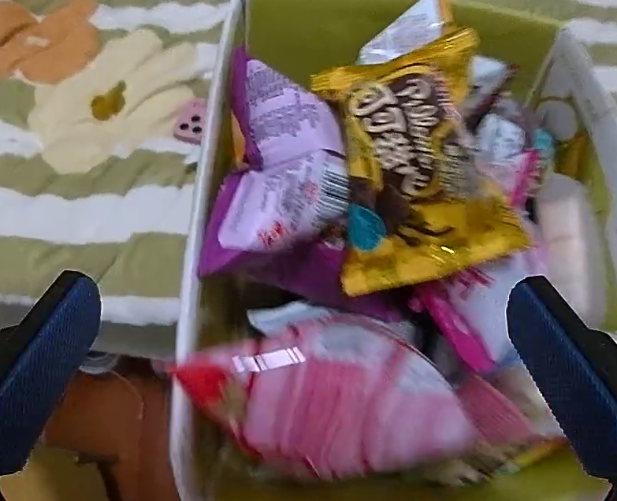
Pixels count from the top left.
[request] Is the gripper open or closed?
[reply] The gripper is open.
[request] Which is at less depth: the striped flowered quilt at pixel column 70, row 53 or the yellow packet at pixel column 417, row 163?
[reply] The yellow packet
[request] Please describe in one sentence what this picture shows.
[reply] The picture shows an open gripper above a box filled with colorful packages, next to a piece of patterned fabric.
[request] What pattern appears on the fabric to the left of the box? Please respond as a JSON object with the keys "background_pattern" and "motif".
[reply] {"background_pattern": "stripes", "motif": "flowers"}
[request] Depth comparison between pixel column 488, row 153 and pixel column 411, row 371: which is farther?
[reply] Pixel column 488, row 153
